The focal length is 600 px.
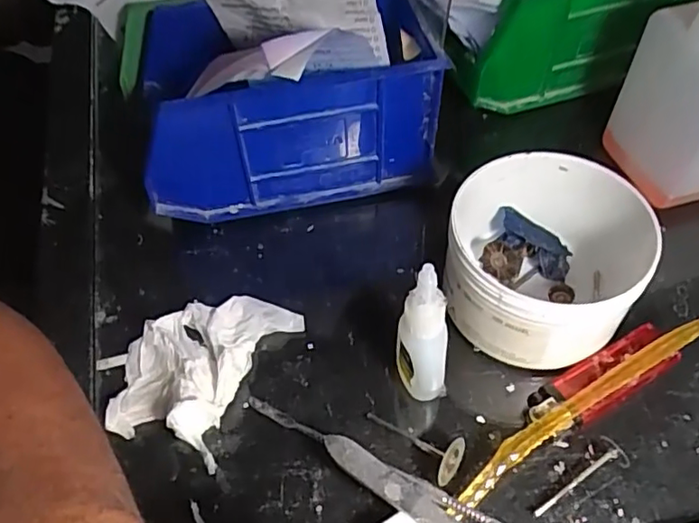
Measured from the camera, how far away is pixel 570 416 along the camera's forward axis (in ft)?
0.85

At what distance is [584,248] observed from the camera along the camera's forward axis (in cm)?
32.3

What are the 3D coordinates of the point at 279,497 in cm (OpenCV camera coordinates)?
(-3.1, 10.3, 26.2)

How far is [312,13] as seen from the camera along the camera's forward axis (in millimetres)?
323

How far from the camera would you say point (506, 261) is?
315 mm

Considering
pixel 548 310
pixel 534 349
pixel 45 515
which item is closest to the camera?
pixel 45 515

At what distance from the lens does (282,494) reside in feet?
0.86

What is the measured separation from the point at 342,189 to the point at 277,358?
0.11 meters

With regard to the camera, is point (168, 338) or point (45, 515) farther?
point (168, 338)

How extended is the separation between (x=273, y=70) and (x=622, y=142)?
0.22 m

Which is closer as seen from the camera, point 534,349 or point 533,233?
point 534,349

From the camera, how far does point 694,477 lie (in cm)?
26.2

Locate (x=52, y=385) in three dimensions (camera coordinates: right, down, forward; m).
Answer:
(-0.114, 0.048, 0.231)

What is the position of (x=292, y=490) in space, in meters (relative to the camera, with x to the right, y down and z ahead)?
(-0.025, 0.101, 0.263)

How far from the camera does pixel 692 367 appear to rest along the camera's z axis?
28.9cm

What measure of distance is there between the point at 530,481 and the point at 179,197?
0.24 m

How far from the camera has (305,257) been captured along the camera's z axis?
37.3 centimetres

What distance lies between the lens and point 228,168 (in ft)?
1.10

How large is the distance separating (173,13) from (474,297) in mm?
261

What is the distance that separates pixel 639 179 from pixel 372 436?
0.725 ft

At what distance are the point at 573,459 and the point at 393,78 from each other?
0.662ft

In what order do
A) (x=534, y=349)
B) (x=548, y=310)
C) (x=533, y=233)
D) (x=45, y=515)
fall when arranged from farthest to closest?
(x=533, y=233) → (x=534, y=349) → (x=548, y=310) → (x=45, y=515)
